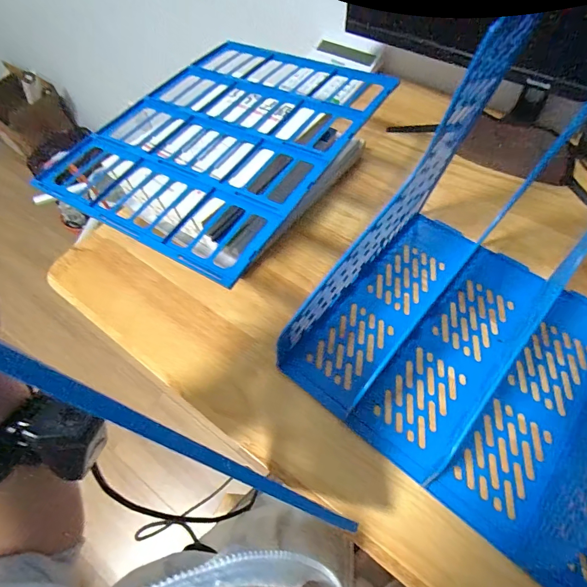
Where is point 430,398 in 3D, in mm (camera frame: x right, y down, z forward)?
(128, 98, 343)

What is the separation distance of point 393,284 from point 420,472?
18.8 cm

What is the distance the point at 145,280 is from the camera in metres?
0.427

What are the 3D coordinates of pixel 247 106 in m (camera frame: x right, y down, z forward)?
(-0.052, -0.211, 0.416)

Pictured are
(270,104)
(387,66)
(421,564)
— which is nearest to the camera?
(421,564)

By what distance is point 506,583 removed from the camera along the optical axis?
0.272 meters

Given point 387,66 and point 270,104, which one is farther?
point 387,66

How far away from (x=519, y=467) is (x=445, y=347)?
4.59 inches

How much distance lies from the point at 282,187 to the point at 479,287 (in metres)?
0.239

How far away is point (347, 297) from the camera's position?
402mm

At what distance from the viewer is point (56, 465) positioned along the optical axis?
0.214m

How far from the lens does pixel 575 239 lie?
0.420m

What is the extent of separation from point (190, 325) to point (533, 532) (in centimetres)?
35.2

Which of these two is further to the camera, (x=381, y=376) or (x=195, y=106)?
(x=195, y=106)

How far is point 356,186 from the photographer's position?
485mm

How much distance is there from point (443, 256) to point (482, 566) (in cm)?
28.7

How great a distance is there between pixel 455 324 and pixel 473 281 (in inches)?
2.37

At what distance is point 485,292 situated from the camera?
397 mm

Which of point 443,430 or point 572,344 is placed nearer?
point 443,430

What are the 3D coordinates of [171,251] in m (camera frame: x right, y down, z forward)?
(-0.103, -0.035, 0.309)

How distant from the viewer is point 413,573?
0.279 meters

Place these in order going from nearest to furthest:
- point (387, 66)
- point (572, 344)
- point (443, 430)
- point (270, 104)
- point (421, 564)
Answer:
point (421, 564) → point (443, 430) → point (572, 344) → point (270, 104) → point (387, 66)

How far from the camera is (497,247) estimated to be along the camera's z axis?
426 millimetres
